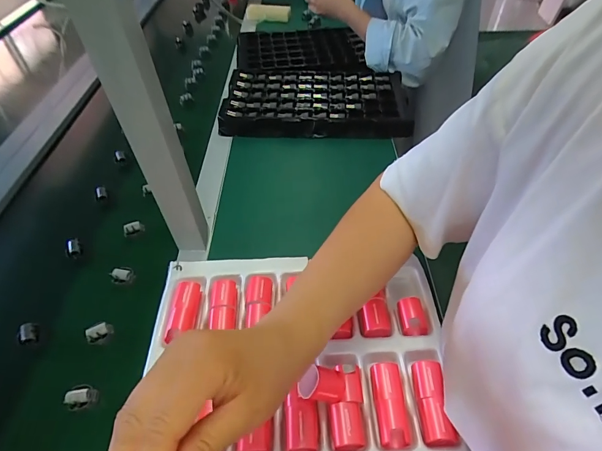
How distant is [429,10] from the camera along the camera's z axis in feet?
2.39

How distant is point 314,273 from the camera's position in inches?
13.81

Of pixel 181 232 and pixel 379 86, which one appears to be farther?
pixel 379 86

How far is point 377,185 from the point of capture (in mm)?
406

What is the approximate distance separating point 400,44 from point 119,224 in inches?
25.36

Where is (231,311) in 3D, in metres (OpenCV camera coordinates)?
(-0.080, 0.099, 0.426)

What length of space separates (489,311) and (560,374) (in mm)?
54

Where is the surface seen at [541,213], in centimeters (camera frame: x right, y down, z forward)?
(15.2, -0.7, 22.8)

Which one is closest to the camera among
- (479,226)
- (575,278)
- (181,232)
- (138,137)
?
(575,278)

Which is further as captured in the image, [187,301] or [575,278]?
[187,301]

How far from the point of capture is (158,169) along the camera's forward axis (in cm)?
40.8

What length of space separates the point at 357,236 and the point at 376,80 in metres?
0.51

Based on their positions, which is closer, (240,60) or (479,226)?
(479,226)

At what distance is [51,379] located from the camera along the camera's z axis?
43.3 centimetres

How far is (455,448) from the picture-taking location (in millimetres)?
331

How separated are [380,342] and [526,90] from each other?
280 mm

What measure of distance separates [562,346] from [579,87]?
155 mm

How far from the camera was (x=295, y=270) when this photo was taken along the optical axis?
471mm

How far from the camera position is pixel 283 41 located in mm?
920

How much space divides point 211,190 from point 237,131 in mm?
145

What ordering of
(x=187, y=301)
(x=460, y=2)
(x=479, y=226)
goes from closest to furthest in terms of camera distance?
1. (x=479, y=226)
2. (x=187, y=301)
3. (x=460, y=2)

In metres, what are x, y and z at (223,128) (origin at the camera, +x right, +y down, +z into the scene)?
(-0.143, -0.179, 0.681)

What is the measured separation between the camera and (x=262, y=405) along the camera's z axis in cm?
22.6
